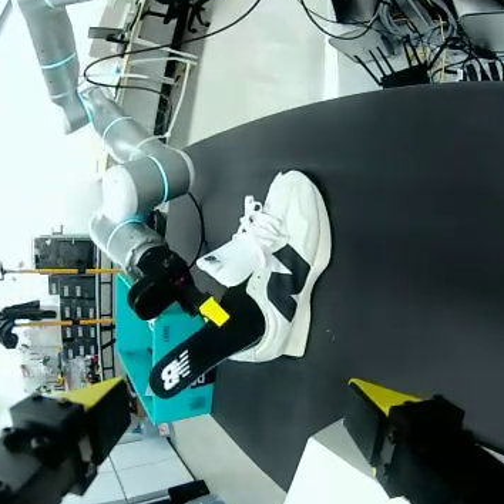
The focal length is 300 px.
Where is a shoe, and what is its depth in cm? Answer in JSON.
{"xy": [278, 249], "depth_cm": 40.5}
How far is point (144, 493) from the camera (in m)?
2.361
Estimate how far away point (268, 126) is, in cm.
51.4
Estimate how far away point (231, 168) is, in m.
0.624
